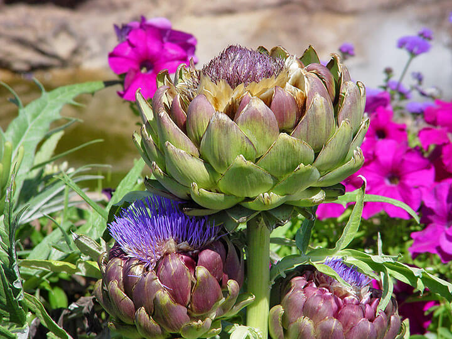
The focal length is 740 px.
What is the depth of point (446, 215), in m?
0.58
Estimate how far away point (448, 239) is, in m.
0.56
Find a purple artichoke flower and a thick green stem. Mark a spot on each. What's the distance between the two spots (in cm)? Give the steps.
Purple artichoke flower: at (331, 307), depth ~ 41.4 cm
Thick green stem: at (258, 273), depth ~ 42.0 cm
Offset across the image ~ 4.5 cm
Depth offset = 42.0 - 41.4 = 0.6 cm
Total distance = sqrt(offset across the image**2 + depth offset**2) = sqrt(4.5**2 + 0.6**2) = 4.5 cm
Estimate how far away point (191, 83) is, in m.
0.41
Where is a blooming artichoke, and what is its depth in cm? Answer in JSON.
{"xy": [254, 130], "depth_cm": 36.2}
